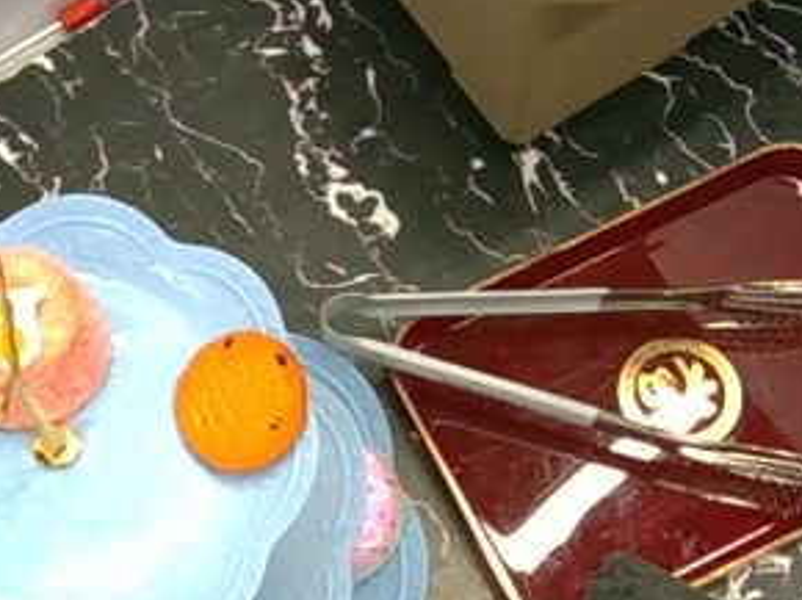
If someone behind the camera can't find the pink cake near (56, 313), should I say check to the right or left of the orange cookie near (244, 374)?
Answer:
left
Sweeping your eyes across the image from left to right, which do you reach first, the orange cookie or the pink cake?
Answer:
the pink cake
